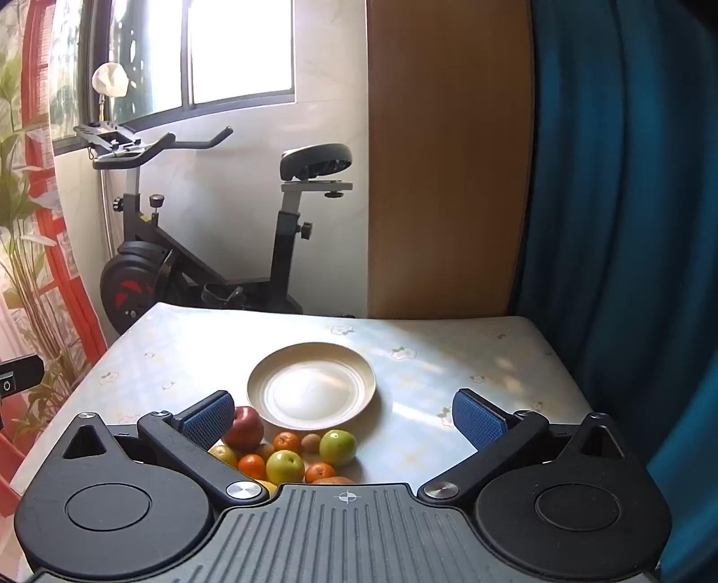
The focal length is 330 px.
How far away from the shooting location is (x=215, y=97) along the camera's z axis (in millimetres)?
1142

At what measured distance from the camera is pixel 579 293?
1.695 ft

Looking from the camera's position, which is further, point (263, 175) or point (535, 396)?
point (263, 175)

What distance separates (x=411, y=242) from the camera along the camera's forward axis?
24.65 inches

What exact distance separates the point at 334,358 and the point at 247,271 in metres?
0.928

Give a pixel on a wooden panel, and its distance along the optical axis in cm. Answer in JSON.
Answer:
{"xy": [444, 157], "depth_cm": 53.6}

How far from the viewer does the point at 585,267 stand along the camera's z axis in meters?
0.490

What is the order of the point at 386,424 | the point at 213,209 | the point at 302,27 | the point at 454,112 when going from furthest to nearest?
the point at 213,209 → the point at 302,27 → the point at 454,112 → the point at 386,424

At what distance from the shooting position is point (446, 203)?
58.0cm

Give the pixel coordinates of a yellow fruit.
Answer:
(225, 454)

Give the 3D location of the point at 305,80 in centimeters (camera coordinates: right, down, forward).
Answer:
(-12.9, -82.2, 96.5)

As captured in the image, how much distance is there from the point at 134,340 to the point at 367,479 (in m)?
0.567

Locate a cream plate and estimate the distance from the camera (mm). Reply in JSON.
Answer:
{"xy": [311, 385], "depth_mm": 516}

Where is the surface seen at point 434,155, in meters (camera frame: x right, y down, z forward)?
(0.163, -0.286, 0.536)

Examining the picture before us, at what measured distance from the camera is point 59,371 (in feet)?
2.301

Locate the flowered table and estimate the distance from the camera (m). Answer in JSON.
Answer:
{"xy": [449, 354], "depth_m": 0.572}

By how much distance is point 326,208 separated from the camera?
3.952 ft

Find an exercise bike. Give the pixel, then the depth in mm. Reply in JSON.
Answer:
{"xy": [196, 262], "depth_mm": 1042}

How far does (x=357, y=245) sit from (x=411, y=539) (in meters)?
1.257

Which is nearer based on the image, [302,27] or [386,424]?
[386,424]

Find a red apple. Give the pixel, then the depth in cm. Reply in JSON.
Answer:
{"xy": [245, 428], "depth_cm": 38.5}

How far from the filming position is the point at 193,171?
1163 millimetres

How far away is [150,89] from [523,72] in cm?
152.1
